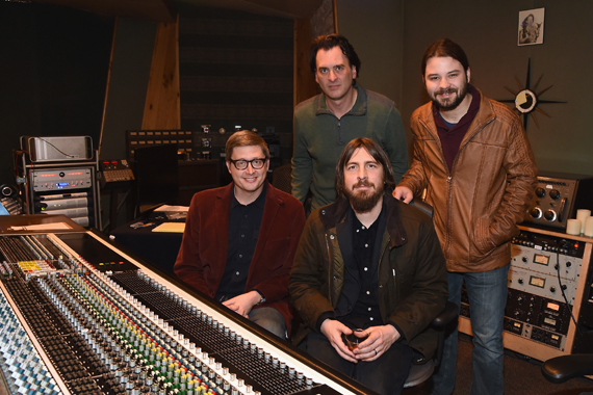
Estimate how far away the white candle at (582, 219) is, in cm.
289.8
